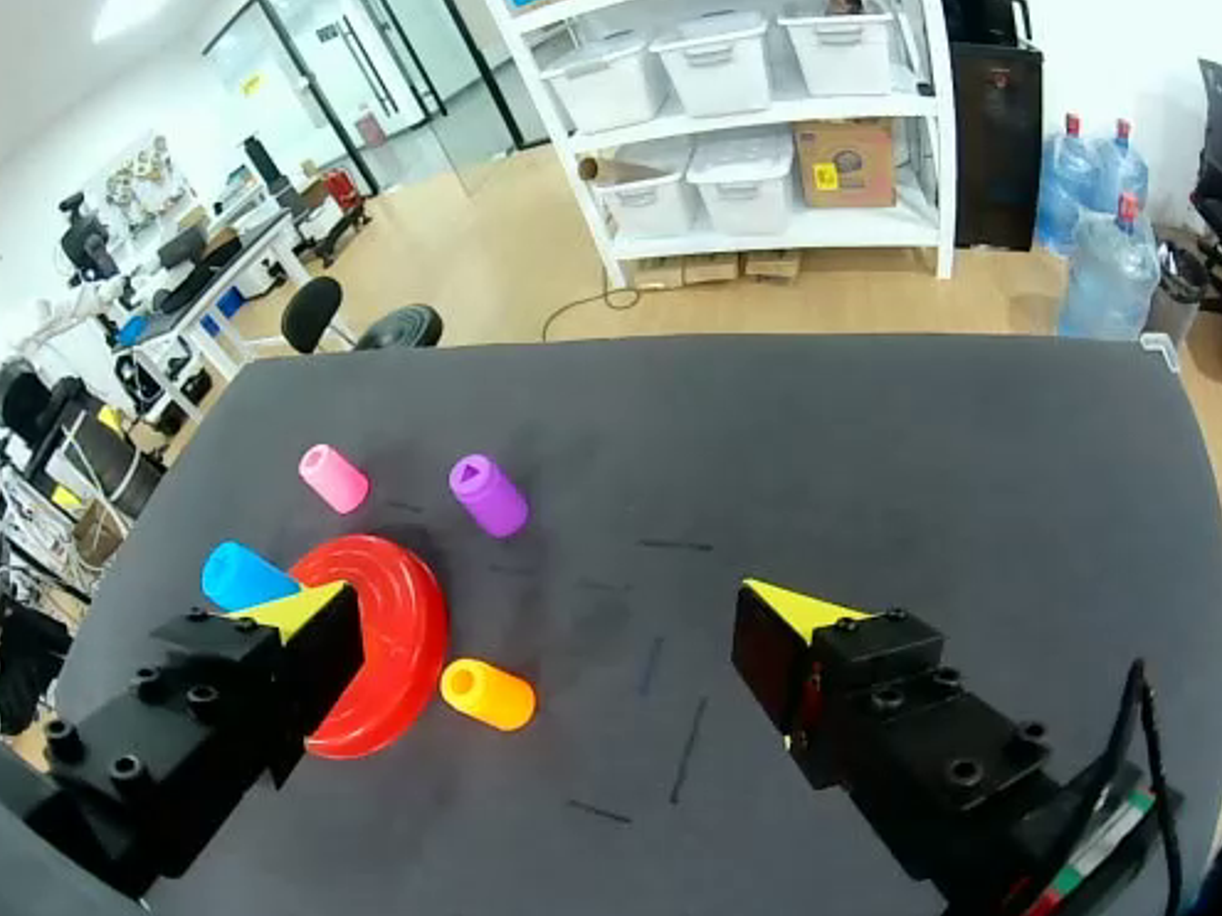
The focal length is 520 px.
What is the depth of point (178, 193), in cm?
296.8
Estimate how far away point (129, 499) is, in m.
1.367
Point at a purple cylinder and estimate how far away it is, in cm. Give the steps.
Position in the image: (482, 487)
Endpoints: (460, 463), (519, 529)
Apparent span = sqrt((519 - 460)^2 + (529 - 463)^2) = 89 px
Actual span ≈ 6.0 cm
Distance from the camera = focal length * actual span / apparent span = 520 * 6.0 / 89 = 35.1 cm
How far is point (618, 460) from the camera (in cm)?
35.8
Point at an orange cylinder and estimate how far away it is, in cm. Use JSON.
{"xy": [487, 695], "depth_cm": 23.0}
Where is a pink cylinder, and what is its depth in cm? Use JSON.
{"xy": [329, 472], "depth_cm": 40.4}
